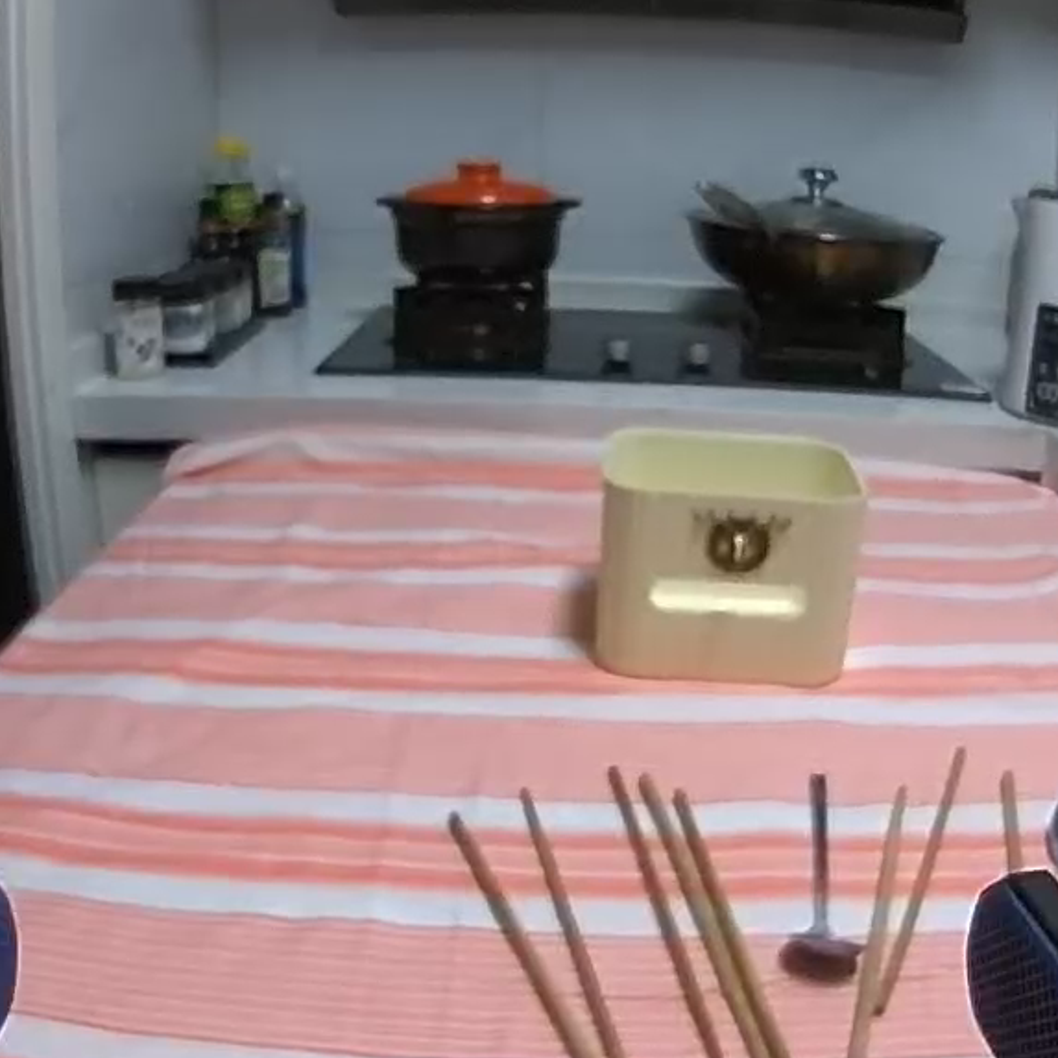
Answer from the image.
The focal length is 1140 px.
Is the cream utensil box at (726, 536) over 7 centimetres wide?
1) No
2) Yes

2)

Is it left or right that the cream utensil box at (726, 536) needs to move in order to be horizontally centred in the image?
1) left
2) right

1)

